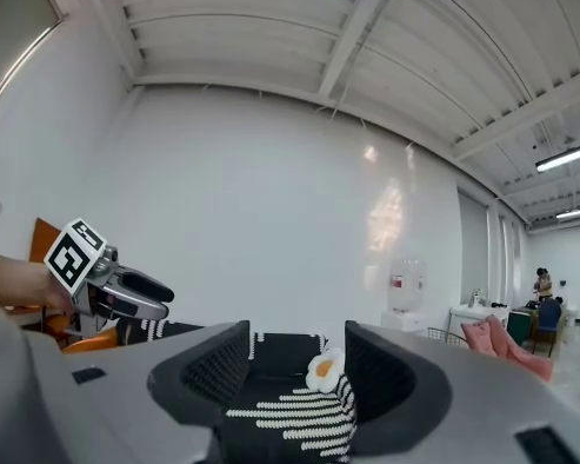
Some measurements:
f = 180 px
The flower pillow near <322, 370> sits 3.0 ft from the camera.
The distance from the camera to the surface at <230, 127> is 4.5 ft.
Along the camera's viewing axis, the surface at <230, 313> is 3.8 ft out.
Of the surface at <245, 94> and the surface at <297, 335>, the lower depth value goes to the surface at <297, 335>.
From where the picture was taken, the surface at <414, 104> is about 4.3 ft away.
From where the picture was taken, the surface at <242, 88> is about 4.8 ft away.
From the viewpoint of this photo, the surface at <435, 119> is 4.6 ft away.
